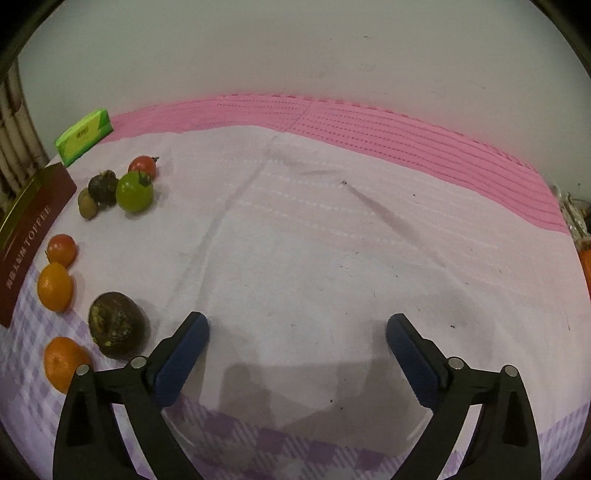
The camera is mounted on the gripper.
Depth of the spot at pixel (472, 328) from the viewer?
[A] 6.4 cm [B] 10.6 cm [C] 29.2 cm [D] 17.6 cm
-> [B] 10.6 cm
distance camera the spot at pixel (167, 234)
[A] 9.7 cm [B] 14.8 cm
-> [B] 14.8 cm
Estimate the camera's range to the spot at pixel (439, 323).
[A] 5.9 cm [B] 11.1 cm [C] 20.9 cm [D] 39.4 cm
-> [B] 11.1 cm
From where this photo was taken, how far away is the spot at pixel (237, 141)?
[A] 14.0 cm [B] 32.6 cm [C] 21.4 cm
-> [C] 21.4 cm
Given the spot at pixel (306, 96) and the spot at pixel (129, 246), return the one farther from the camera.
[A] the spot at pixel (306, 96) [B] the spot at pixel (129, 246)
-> [A] the spot at pixel (306, 96)
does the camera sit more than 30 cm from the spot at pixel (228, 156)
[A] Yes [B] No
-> [B] No
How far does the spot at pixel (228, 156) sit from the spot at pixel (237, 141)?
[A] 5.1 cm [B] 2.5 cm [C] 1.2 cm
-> [B] 2.5 cm
